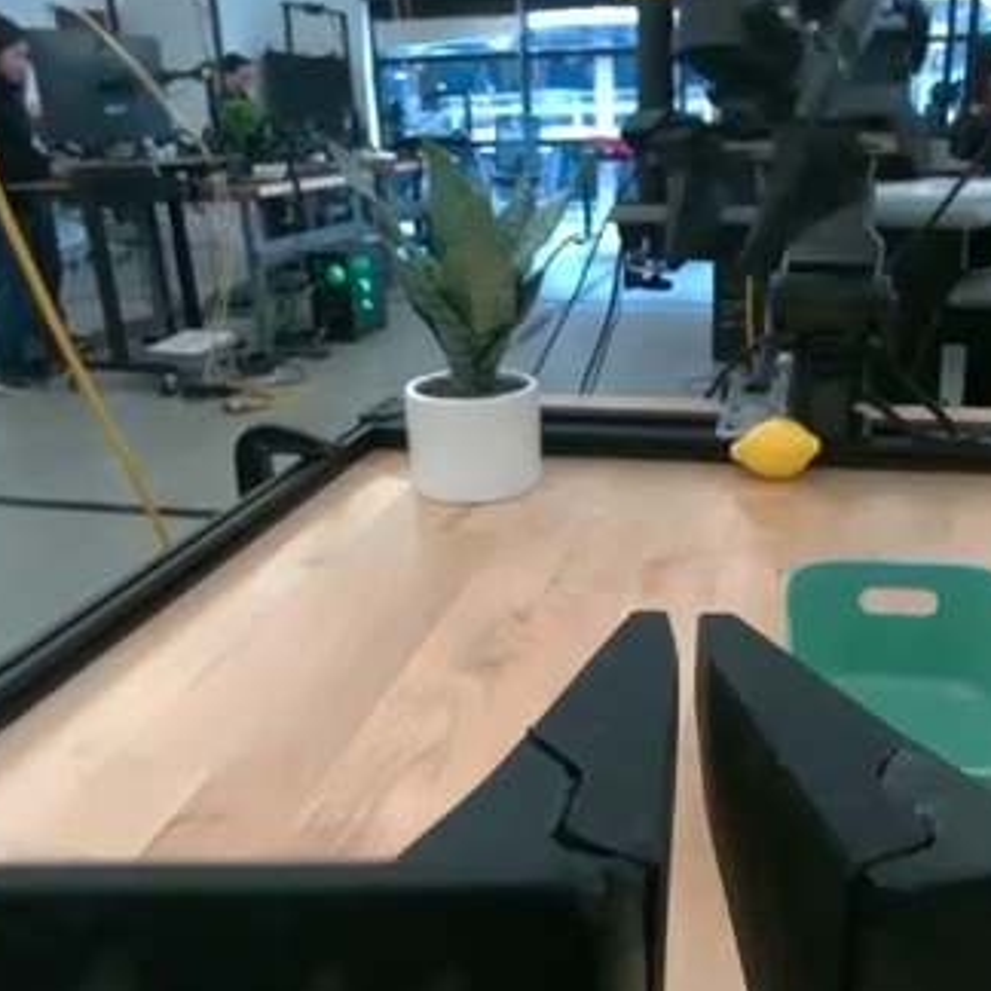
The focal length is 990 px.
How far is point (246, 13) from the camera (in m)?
4.422
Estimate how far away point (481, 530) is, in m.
0.638
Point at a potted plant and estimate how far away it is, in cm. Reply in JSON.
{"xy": [466, 270], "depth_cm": 64.2}
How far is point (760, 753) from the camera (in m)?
0.079
